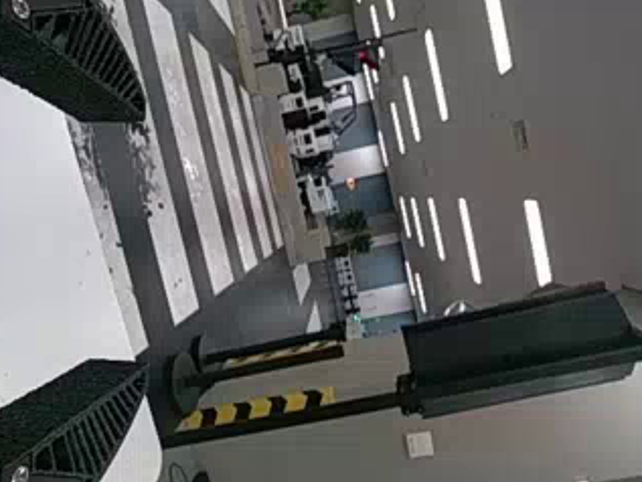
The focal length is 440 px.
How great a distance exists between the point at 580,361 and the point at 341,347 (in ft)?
3.761

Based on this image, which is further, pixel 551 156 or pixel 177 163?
pixel 551 156

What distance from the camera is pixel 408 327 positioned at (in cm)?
157.6

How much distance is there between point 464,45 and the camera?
4.854 metres

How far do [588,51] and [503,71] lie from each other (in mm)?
1322

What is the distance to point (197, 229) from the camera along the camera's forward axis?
10.135ft

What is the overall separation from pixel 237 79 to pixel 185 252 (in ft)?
12.115

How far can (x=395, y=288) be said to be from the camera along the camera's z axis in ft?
47.147

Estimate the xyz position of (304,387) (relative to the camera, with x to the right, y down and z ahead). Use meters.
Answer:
(-0.092, 0.820, 2.453)

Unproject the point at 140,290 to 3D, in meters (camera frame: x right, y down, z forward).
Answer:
(-0.890, 0.245, 2.146)

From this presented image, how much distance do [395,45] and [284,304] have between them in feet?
19.653

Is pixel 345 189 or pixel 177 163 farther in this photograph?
pixel 345 189

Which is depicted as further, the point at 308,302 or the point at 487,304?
the point at 308,302

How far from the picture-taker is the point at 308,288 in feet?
26.576

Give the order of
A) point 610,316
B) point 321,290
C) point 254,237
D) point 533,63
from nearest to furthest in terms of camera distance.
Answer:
point 610,316 < point 533,63 < point 254,237 < point 321,290

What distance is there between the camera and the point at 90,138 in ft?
6.460

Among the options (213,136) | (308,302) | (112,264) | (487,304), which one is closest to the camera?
(112,264)

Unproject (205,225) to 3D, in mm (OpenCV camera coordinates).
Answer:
(-865, -114, 3270)

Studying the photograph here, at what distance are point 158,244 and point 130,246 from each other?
0.306 m

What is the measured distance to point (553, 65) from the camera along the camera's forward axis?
3142mm

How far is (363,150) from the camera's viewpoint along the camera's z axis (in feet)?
46.756

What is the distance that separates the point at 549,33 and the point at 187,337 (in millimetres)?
3176

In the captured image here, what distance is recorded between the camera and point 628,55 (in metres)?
2.371
